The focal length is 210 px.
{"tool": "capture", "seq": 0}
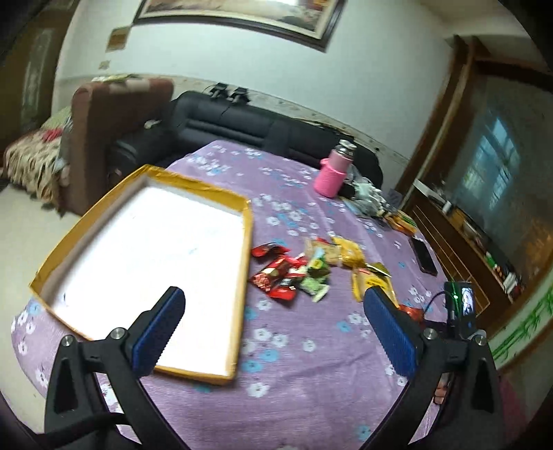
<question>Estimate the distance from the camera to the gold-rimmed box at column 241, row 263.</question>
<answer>Approximately 10.8 inches</answer>
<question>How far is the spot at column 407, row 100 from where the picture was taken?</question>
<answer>Approximately 54.2 inches</answer>
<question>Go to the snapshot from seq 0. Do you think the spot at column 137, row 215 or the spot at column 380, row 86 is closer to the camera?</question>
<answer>The spot at column 137, row 215</answer>
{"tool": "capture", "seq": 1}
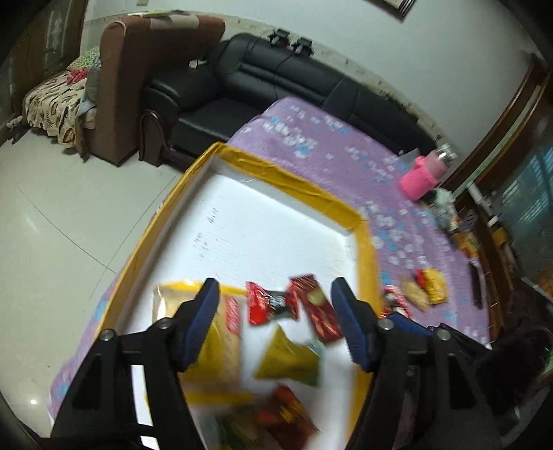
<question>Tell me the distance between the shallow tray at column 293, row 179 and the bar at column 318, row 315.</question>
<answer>Approximately 6.1 inches</answer>
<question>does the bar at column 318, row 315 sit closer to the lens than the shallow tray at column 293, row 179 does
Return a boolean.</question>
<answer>True</answer>
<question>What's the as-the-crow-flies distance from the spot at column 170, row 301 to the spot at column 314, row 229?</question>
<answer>Approximately 7.6 inches</answer>
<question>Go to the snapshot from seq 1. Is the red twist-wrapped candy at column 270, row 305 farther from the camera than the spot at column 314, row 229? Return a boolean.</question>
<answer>False</answer>
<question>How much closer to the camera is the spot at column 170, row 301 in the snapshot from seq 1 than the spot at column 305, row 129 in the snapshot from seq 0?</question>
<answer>53.1 inches</answer>
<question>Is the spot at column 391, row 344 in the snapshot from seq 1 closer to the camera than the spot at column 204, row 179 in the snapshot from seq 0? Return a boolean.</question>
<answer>True</answer>
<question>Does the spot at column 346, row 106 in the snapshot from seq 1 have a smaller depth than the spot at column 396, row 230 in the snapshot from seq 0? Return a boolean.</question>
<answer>False</answer>
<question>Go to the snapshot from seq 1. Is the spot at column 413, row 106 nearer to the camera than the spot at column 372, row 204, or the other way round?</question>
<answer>The spot at column 372, row 204</answer>
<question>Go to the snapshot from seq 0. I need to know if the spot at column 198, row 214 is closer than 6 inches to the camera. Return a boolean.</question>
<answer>False</answer>
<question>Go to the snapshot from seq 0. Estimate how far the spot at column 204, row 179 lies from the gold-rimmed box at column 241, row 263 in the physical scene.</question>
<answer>Approximately 10.2 inches</answer>
